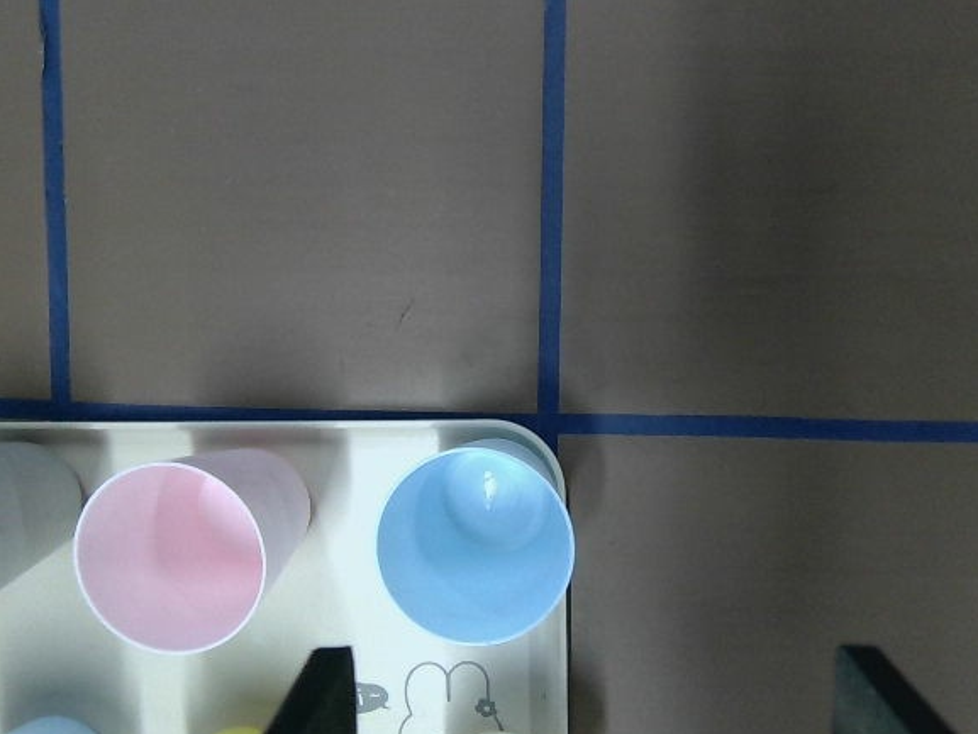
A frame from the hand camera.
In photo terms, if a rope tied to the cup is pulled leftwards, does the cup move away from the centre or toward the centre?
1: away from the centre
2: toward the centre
1
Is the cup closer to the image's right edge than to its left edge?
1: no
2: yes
1
